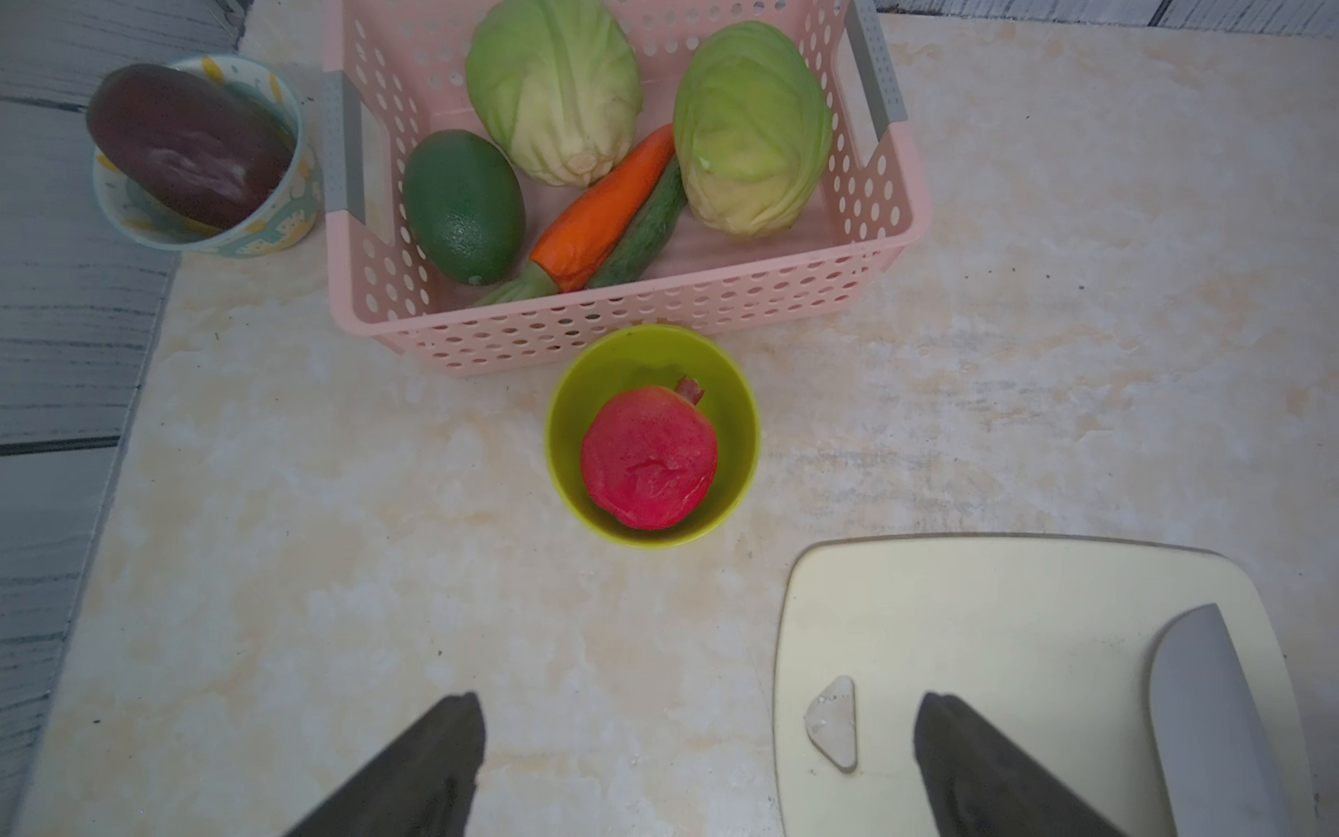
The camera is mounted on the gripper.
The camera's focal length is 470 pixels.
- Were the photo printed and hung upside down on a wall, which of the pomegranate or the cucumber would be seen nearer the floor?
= the cucumber
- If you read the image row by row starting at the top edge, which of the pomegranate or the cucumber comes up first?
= the cucumber
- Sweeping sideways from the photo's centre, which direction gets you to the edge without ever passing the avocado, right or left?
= right
